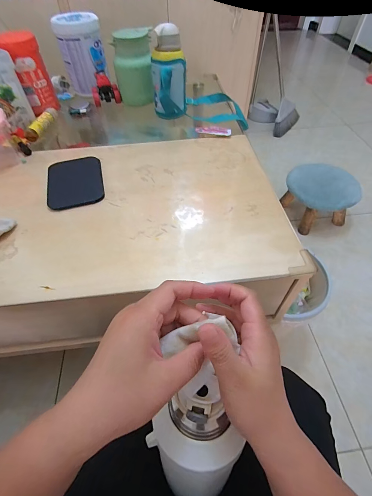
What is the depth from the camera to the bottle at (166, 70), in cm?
65.4
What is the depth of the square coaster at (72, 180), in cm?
54.2
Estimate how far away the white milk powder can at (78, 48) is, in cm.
78.2
